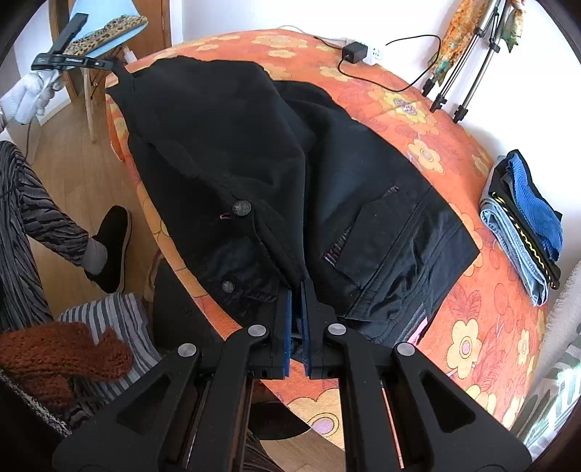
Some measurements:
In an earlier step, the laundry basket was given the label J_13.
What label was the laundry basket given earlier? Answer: The laundry basket was given the label J_13.
Tell me the distance between point column 234, row 238 and the pants seen at column 254, row 163. Give it in inches. Answer: Estimated: 3 in.
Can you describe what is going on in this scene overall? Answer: A dark garment is spread out on a flowery surface, with a small pile of folded clothes beside it. A gripper reaches in from the bottom of the view, and a person in striped clothing is at the left, with a gloved hand near another gripper.
If you stretched a string from point column 223, row 183 straight to point column 153, row 264, how long would it be? Give it in inches. Answer: Around 18 in, point to point.
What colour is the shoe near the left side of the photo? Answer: The shoe is black with a light-coloured edge along its sole.
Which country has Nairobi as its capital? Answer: Kenya
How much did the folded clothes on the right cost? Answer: Can't tell from the photo.
Find the depth of the pants seen at column 254, row 163. Give it in inches. Answer: Roughly 7 in.
depth from camera for point column 325, row 189
Give it in inches. Answer: Roughly 7 in from the viewpoint.
